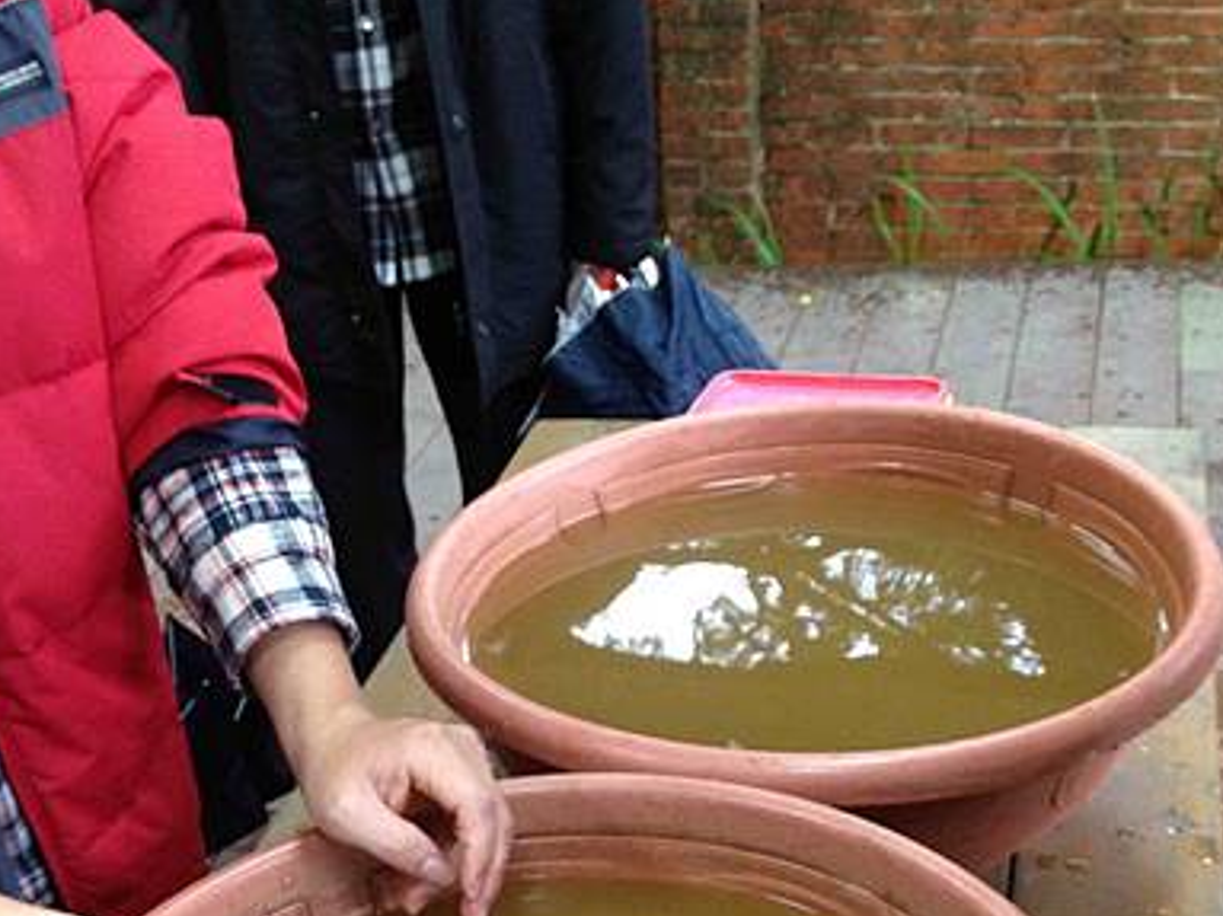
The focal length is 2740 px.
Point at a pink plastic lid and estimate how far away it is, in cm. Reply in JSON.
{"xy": [812, 390], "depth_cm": 215.5}
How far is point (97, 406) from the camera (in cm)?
160.4
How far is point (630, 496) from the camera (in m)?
1.917
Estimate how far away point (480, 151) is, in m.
2.681
